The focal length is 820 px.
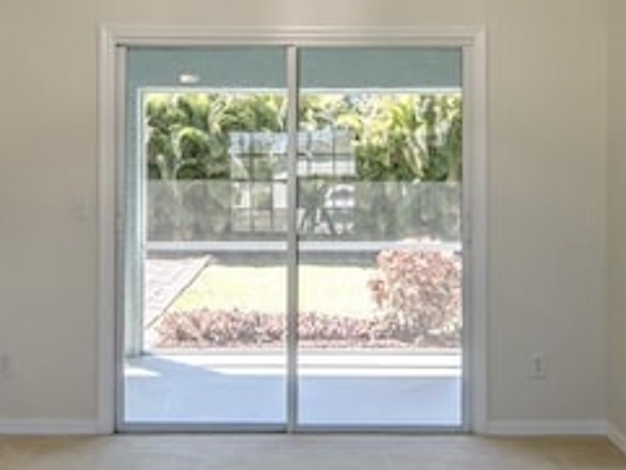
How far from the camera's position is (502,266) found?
165 inches

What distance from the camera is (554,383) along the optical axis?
423cm

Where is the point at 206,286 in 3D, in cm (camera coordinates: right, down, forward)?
(-55, 26, 429)

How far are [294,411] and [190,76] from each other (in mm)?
1803

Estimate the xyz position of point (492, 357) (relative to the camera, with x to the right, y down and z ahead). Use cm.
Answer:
(91, 61, 423)

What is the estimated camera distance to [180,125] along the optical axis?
421 centimetres

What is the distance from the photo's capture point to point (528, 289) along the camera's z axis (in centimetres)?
421

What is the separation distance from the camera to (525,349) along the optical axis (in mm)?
4230

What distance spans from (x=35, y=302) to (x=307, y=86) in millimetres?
1771

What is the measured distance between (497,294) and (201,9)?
2.09 metres

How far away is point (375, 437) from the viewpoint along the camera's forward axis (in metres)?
4.18

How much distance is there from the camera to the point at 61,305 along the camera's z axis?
422 cm

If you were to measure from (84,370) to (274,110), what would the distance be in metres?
1.64

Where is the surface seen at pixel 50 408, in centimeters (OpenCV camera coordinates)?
(-133, 87, 425)

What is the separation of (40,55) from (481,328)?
2.64 m

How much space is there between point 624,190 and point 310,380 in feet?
6.01

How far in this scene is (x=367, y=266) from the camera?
426 cm

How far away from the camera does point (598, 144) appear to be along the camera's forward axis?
4.16 metres
